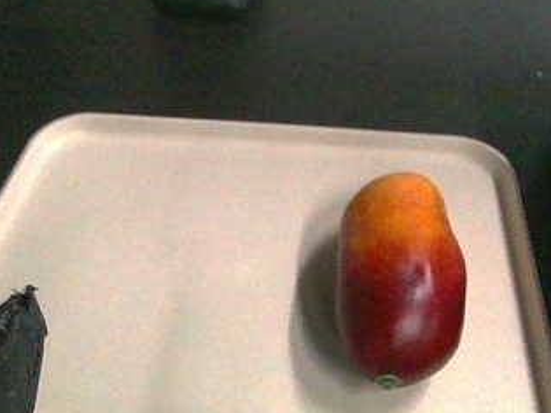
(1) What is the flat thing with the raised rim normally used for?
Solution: Holding or carrying items
(2) How far does the beige tray at [163, 254] lie from the point of view of this shot in mm?
Solution: 393 mm
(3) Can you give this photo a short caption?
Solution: Red and orange mango on a pale tray
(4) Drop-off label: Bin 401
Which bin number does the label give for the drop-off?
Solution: The label gives bin 401.
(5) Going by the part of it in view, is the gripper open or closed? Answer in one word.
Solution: Open
